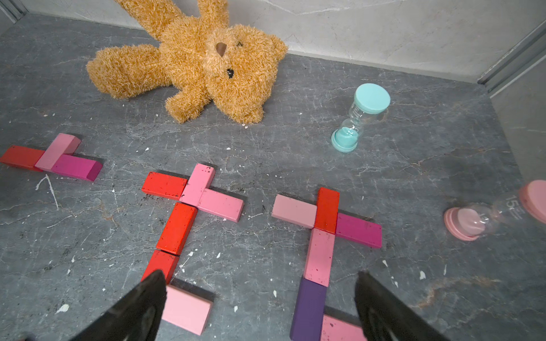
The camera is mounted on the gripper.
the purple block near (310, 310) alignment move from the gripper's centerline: right: 5.4 centimeters, down: 14.5 centimeters
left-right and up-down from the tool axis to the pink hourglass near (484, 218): right: 28.3 centimeters, down: 7.3 centimeters
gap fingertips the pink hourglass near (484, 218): 32.1 centimeters
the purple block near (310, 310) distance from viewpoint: 22.0 centimeters
